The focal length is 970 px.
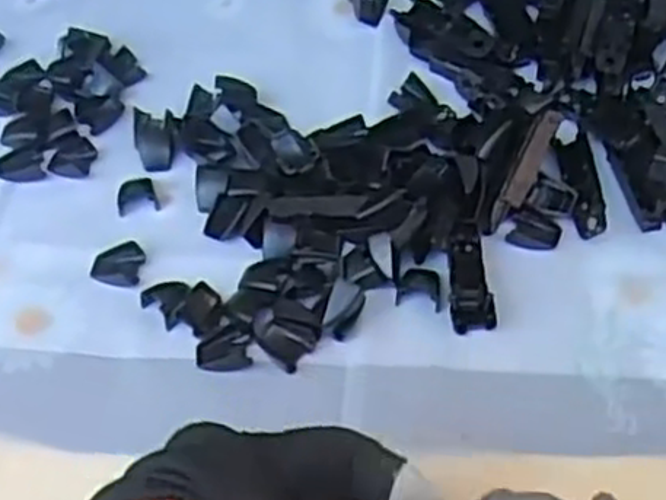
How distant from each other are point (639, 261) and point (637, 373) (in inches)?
2.32

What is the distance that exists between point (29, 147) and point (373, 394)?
22.3 centimetres

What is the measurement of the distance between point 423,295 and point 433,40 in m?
0.159

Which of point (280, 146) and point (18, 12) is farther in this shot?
point (18, 12)

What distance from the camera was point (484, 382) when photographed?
0.406 meters

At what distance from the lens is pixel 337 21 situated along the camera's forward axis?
550 millimetres

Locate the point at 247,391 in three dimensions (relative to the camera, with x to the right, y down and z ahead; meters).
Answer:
(-0.036, 0.059, 0.405)

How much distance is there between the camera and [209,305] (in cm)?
43.0

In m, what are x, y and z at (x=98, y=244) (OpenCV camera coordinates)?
(-0.110, -0.003, 0.457)

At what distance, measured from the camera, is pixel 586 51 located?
493 millimetres

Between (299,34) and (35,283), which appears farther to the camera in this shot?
(299,34)

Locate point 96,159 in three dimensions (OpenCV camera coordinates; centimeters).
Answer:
(-11.9, -4.6, 48.9)

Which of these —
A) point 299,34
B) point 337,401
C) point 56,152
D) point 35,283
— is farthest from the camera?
point 299,34

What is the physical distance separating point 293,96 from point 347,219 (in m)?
0.102

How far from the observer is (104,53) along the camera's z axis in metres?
0.528

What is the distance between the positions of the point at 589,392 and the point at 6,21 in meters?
0.387

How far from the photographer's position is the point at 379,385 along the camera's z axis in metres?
0.407

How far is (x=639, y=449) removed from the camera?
383mm

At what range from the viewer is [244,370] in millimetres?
410

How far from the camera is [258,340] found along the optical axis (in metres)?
0.416

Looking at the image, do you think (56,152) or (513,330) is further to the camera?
(56,152)

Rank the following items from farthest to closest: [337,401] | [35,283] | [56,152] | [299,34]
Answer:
[299,34]
[56,152]
[35,283]
[337,401]

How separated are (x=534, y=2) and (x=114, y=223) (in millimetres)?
260
